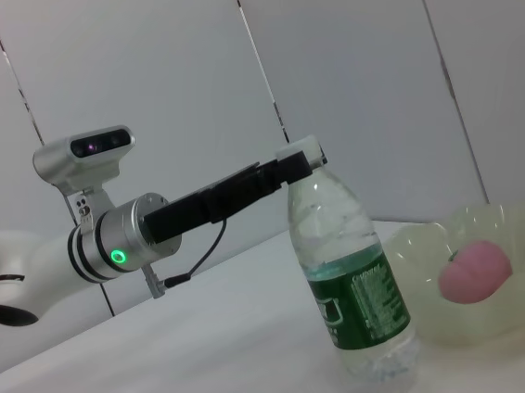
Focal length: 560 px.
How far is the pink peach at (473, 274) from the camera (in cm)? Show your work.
Real size ≈ 6.6 cm
Edge pixels: (448, 300), (500, 247)
Size in pixels = √((500 - 448)² + (300 - 247)²) = 74 px
Depth = focal length × real size / size in pixels = 560 × 6.6 / 74 = 49.9 cm
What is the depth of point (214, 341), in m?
0.642
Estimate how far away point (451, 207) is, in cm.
73.2
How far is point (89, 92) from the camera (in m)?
0.914
